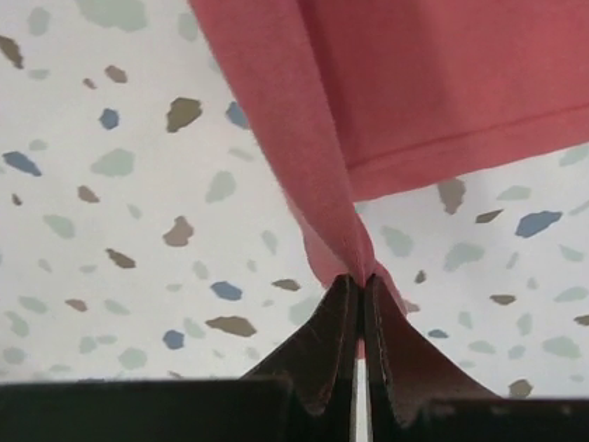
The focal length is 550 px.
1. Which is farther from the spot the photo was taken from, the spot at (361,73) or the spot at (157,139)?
the spot at (157,139)
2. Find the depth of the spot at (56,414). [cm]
3.5 cm
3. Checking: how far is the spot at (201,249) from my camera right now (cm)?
27.6 cm
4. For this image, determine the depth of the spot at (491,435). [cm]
3.1 cm
